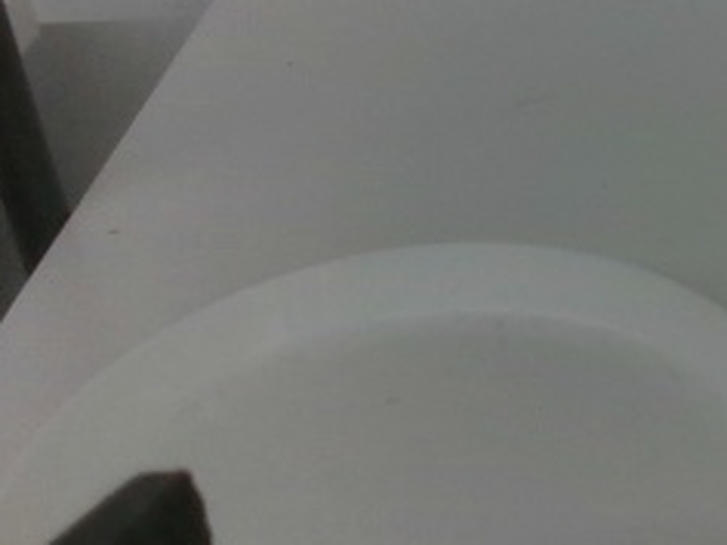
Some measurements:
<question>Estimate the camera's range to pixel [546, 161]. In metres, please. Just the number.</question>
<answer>0.466</answer>
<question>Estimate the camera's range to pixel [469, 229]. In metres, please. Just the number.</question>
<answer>0.437</answer>
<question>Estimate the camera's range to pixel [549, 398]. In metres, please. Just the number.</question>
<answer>0.362</answer>
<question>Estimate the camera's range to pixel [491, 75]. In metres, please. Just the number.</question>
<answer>0.523</answer>
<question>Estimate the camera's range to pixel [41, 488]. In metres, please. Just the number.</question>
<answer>0.357</answer>
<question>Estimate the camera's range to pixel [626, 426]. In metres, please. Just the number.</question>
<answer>0.348</answer>
